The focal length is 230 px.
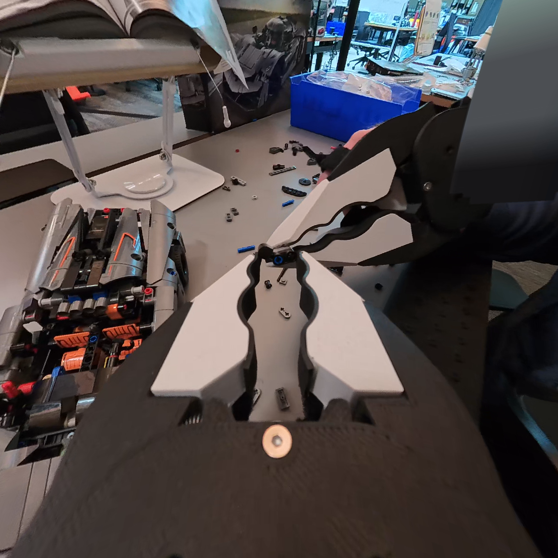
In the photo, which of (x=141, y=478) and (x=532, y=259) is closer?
(x=141, y=478)

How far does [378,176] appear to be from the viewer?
0.479 ft

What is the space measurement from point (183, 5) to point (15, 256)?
0.35 meters

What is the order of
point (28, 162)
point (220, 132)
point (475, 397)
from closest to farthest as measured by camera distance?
point (475, 397)
point (28, 162)
point (220, 132)

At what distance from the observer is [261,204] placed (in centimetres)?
39.3

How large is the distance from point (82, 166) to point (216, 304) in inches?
20.03

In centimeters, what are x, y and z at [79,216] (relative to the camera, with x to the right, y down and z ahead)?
(-18.1, -5.7, 21.2)

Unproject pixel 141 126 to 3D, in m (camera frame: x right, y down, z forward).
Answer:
(-0.324, -0.360, 0.554)

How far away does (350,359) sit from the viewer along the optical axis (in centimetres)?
7.1

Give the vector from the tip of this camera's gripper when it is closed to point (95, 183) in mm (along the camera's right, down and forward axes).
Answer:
(-275, -127, 199)

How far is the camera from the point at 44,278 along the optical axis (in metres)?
0.18

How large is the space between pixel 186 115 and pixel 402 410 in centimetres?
68.6

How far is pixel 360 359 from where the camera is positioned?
71mm

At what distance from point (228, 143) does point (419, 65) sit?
201.1 centimetres

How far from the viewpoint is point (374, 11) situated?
4.16 metres

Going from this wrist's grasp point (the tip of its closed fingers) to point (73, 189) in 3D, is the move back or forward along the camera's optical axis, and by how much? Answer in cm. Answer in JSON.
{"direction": "forward", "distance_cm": 21.2}

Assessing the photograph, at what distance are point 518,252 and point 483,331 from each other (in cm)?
11.8

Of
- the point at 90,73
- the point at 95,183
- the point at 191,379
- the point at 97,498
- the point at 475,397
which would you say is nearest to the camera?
the point at 97,498

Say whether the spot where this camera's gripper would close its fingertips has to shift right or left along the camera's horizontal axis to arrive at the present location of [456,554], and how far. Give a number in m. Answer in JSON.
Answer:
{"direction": "right", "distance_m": 0.027}

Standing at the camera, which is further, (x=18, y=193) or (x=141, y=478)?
(x=18, y=193)

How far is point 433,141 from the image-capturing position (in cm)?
13.8

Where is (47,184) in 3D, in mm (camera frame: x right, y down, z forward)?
(-370, -150, 373)

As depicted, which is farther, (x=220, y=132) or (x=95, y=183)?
(x=220, y=132)

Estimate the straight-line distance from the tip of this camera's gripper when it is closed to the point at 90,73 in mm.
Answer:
281

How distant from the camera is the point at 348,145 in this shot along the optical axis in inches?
6.85

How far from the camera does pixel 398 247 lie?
0.16 metres

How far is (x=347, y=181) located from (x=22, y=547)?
0.17 metres
